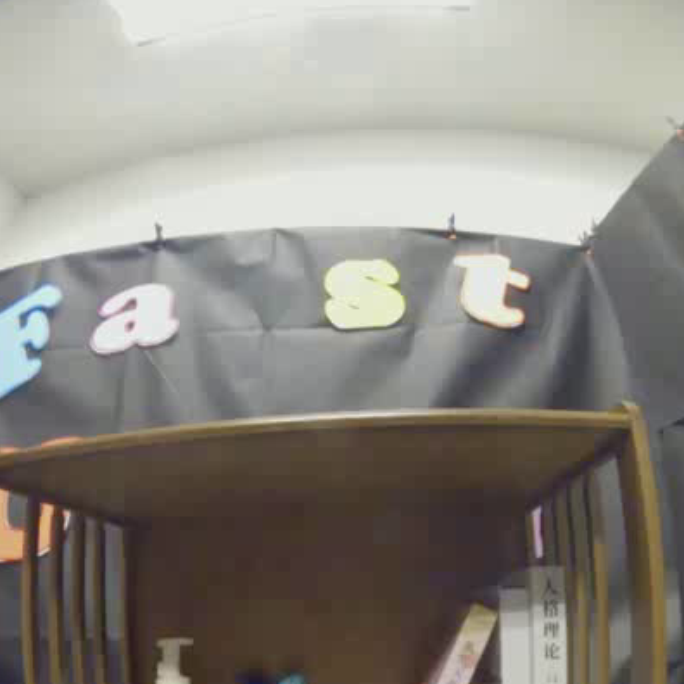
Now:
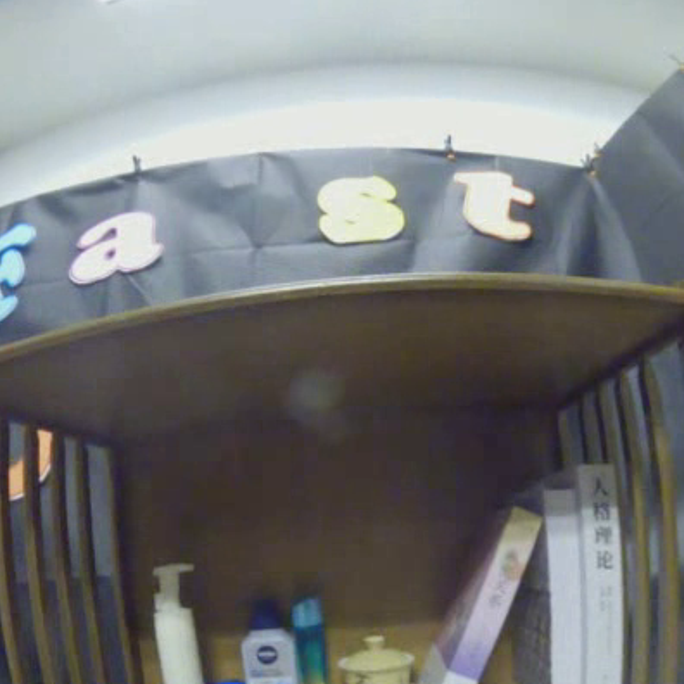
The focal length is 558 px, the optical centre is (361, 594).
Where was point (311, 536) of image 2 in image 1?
[299, 617]
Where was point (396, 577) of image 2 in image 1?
[371, 659]
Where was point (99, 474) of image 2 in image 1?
[113, 550]
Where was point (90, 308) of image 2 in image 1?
[109, 379]
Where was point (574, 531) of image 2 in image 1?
[525, 625]
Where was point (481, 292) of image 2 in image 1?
[441, 426]
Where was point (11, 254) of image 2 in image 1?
[36, 316]
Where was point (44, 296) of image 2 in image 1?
[66, 362]
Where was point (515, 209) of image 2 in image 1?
[510, 294]
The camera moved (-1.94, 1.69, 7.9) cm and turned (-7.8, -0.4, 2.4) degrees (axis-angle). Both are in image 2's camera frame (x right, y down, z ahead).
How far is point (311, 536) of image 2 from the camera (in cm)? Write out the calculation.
In image 1: (299, 617)
Lens distortion: too large to triangulate
Estimated depth ~ 63.0 cm
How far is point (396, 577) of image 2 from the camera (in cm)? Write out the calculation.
In image 1: (371, 659)
Lens distortion: too large to triangulate
Estimated depth ~ 63.3 cm
